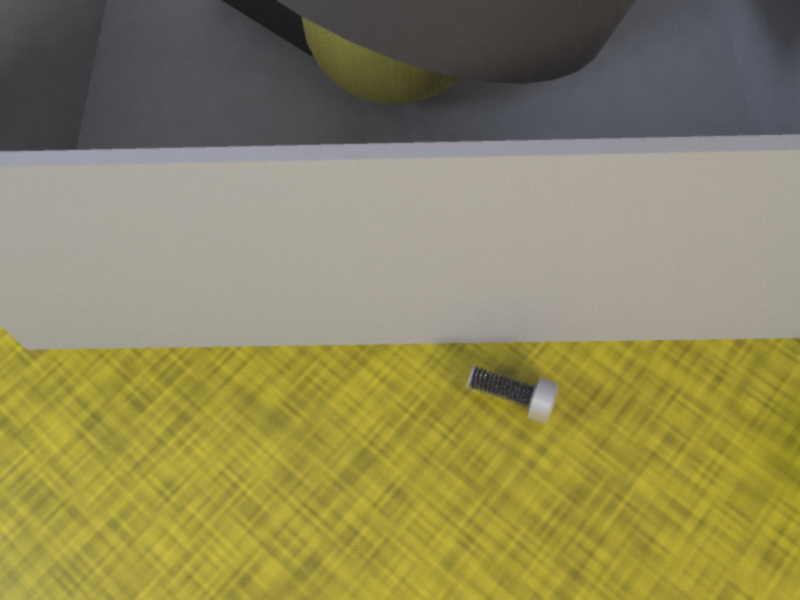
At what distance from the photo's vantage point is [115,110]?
37.1 cm

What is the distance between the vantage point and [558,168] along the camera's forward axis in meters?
0.216

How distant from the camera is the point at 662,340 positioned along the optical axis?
1.041 ft

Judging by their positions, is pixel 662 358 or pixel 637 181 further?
pixel 662 358

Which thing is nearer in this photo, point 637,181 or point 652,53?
point 637,181

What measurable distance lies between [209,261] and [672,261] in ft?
0.475

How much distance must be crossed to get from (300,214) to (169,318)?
0.290ft

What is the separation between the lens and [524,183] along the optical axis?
0.730 feet

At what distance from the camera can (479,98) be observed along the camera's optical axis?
367 millimetres

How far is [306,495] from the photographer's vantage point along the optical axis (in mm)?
296

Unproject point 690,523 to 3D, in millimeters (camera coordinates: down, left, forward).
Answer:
(77, -100, 287)

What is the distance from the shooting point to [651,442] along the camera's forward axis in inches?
11.81

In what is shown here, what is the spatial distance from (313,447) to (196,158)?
5.04 inches

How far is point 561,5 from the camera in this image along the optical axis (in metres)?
0.233

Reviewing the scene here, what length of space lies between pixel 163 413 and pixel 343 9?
16.4 cm

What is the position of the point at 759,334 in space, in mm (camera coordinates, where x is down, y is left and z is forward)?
(13, -135, 313)

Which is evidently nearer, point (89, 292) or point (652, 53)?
point (89, 292)
